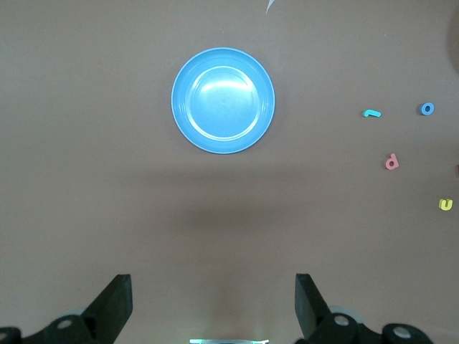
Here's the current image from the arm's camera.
Question: The blue plate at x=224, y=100 — depth in centimeters?
Answer: approximately 54.7 cm

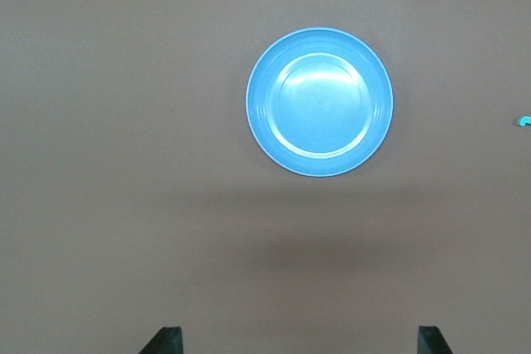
Question: The blue plate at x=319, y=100 — depth in centimeters?
Answer: approximately 55.2 cm

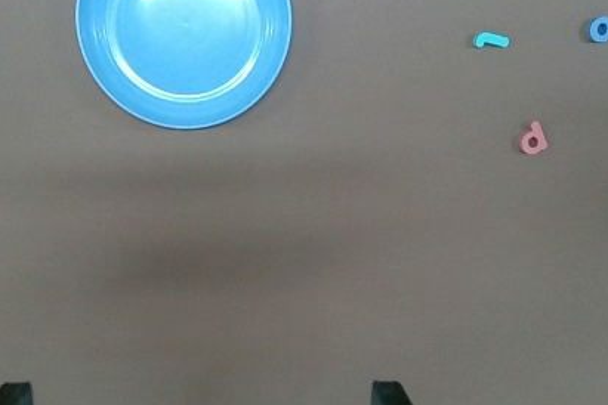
Question: The blue plate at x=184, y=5 — depth in centimeters?
Answer: approximately 54.0 cm

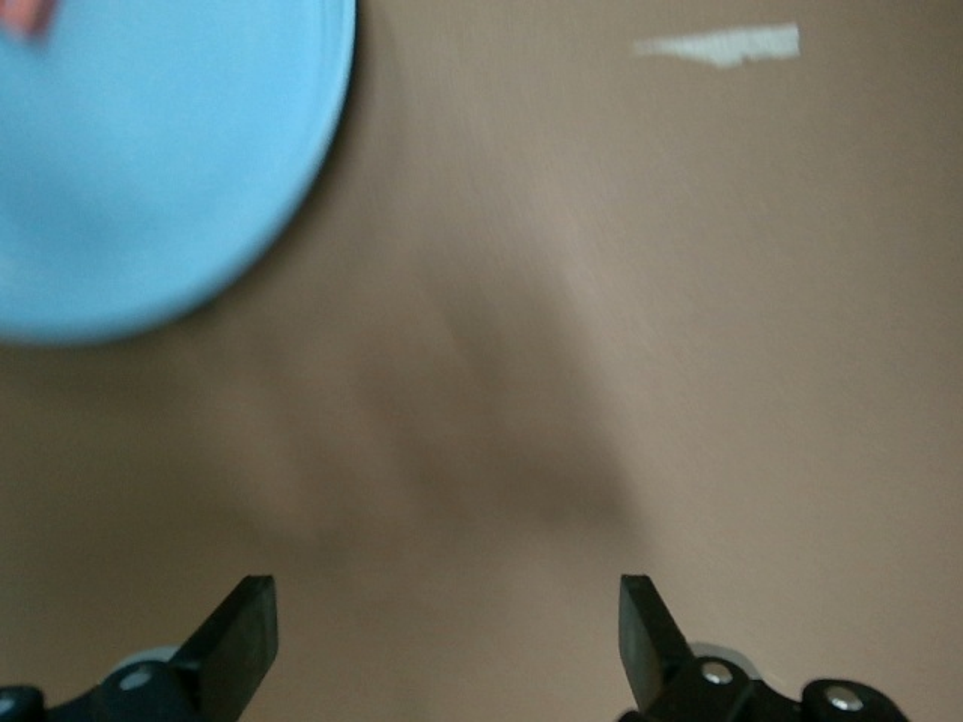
Question: The blue plate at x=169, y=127 — depth in centimeters?
Answer: approximately 18.9 cm

